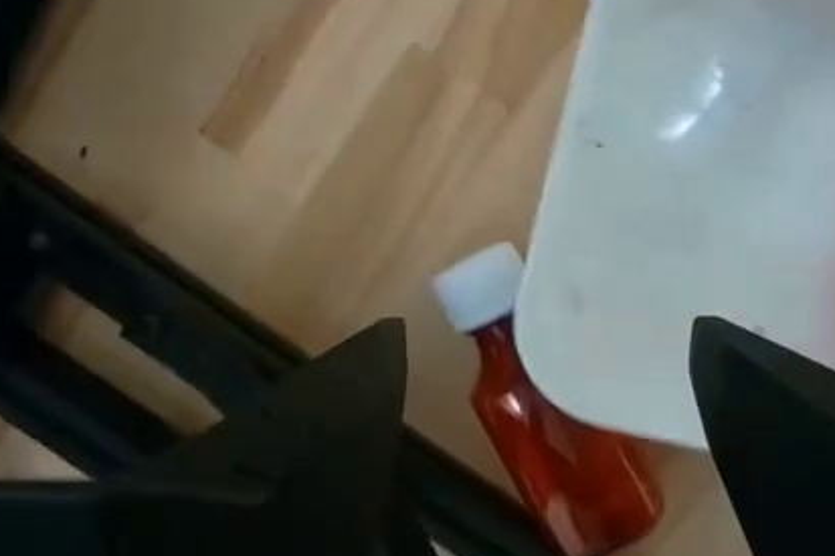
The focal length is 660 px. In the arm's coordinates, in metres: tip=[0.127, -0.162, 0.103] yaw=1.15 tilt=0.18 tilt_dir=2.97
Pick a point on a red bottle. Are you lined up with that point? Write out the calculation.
Red bottle: at (583, 482)
Spot straight below the gripper: (539, 222)
Error right in the image: about 0.014 m
Error up in the image: about -0.085 m
Image right, in the arm's axes = (cos(yaw), sin(yaw)) = (cos(1.15), sin(1.15)) = (0.408, 0.913)
Image up, in the arm's axes = (-sin(yaw), cos(yaw)) = (-0.913, 0.408)
Move = error right * image right + error up * image up = 0.014 * (0.408, 0.913) + (-0.085) * (-0.913, 0.408) = (0.083, -0.022) m
Target = tip + move = (0.127, -0.162) + (0.083, -0.022) = (0.210, -0.184) m
Distance to move = sqrt(0.083^2 + (-0.022)^2) = 0.086 m
Lined up (within 0.02 m)? 0.086 >= 0.02, so no
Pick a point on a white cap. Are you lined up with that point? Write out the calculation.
White cap: at (476, 288)
Spot straight below the gripper: (539, 222)
Error right in the image: about -0.022 m
Error up in the image: about -0.020 m
Image right, in the arm's axes = (cos(yaw), sin(yaw)) = (cos(1.15), sin(1.15)) = (0.408, 0.913)
Image up, in the arm's axes = (-sin(yaw), cos(yaw)) = (-0.913, 0.408)
Move = error right * image right + error up * image up = -0.022 * (0.408, 0.913) + (-0.020) * (-0.913, 0.408) = (0.009, -0.028) m
Target = tip + move = (0.127, -0.162) + (0.009, -0.028) = (0.136, -0.190) m
Distance to move = sqrt(0.009^2 + (-0.028)^2) = 0.029 m
Lined up (within 0.02 m)? 0.029 >= 0.02, so no
